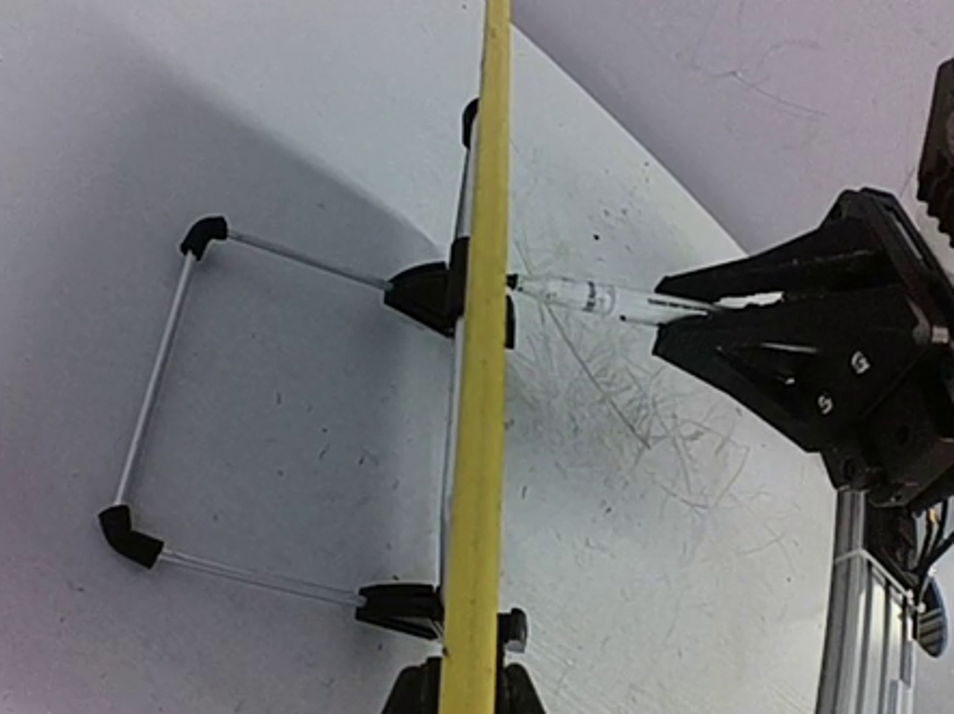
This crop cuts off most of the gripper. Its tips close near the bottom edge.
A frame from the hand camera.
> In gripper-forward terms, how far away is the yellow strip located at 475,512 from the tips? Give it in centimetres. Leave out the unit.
0.5
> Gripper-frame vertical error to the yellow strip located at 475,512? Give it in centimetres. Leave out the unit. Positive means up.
2.9
